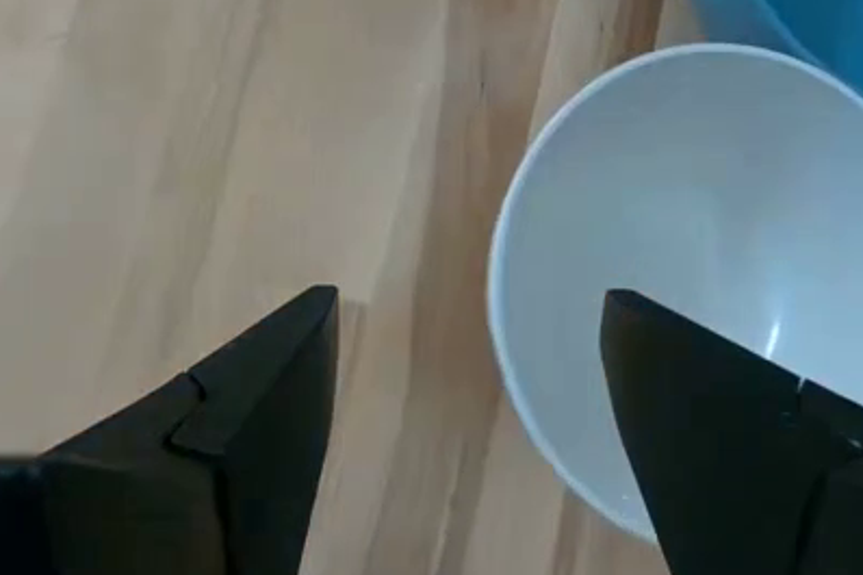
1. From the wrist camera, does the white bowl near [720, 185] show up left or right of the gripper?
right
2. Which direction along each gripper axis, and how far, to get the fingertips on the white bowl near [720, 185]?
Right by 4.2 in, down by 1.2 in, forward by 6.3 in.
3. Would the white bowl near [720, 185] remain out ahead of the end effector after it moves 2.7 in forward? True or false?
True.
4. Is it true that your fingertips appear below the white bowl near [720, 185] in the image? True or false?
True.
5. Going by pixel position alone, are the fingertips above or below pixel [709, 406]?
Above.
